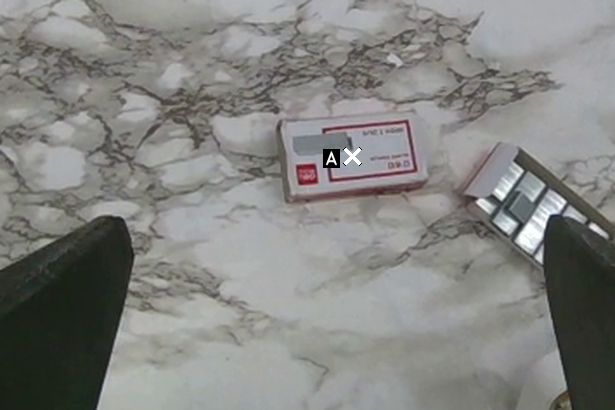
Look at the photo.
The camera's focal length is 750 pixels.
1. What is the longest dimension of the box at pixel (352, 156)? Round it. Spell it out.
three inches
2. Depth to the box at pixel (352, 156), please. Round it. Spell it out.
fourteen inches
